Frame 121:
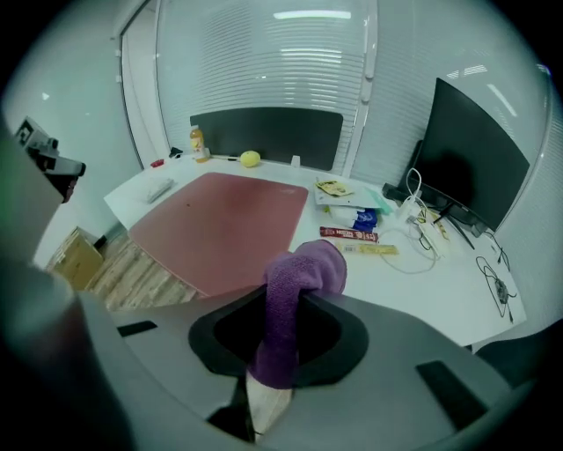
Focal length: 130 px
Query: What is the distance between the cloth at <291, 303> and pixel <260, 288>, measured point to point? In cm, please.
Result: 2.6cm or so.
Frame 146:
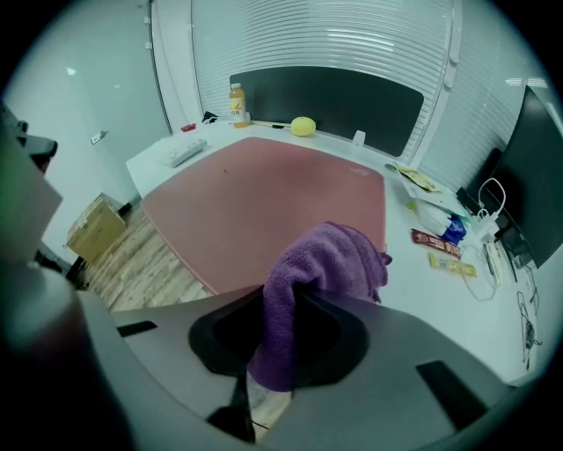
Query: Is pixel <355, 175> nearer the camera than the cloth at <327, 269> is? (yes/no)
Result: no
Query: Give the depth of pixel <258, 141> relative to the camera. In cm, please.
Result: The depth is 38.5cm.
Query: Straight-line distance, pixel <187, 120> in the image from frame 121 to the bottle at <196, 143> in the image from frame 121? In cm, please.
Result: About 26.9cm, straight-line.
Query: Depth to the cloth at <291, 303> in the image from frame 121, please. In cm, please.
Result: It's about 8.6cm away.
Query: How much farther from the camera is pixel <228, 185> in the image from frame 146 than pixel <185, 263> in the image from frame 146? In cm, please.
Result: Roughly 9.2cm farther from the camera.
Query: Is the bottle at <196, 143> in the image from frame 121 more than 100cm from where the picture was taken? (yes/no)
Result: no
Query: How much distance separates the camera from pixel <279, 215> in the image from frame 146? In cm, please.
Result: Around 18.8cm.
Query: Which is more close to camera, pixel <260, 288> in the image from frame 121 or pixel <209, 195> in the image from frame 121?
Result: Pixel <260, 288> in the image from frame 121 is closer.
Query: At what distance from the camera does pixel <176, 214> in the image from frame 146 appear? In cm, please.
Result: It's roughly 18.6cm from the lens.
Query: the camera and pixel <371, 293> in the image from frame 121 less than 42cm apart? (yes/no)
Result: yes
